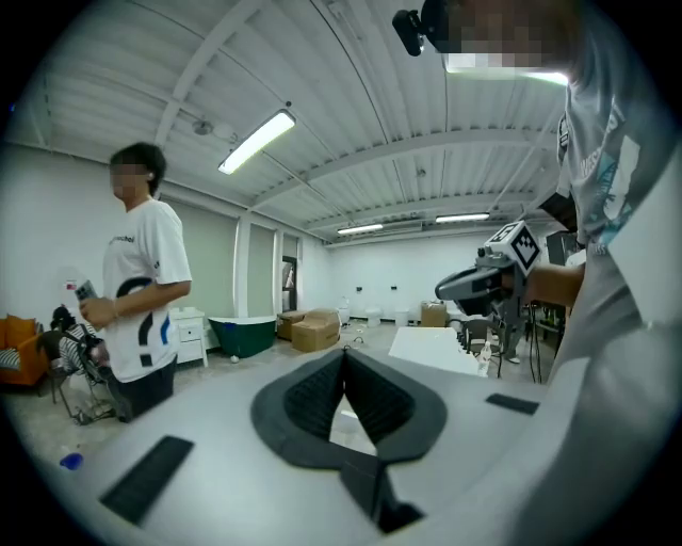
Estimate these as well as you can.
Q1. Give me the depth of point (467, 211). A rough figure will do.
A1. Approximately 315 cm.

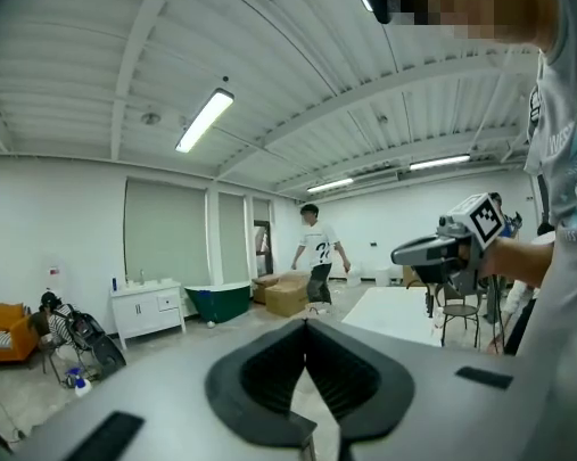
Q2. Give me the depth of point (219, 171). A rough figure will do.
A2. Approximately 320 cm.

